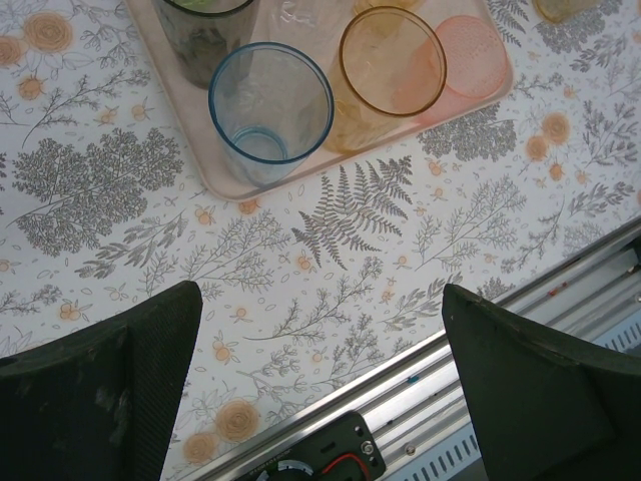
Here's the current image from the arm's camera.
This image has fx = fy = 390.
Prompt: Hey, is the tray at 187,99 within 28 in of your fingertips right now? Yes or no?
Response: yes

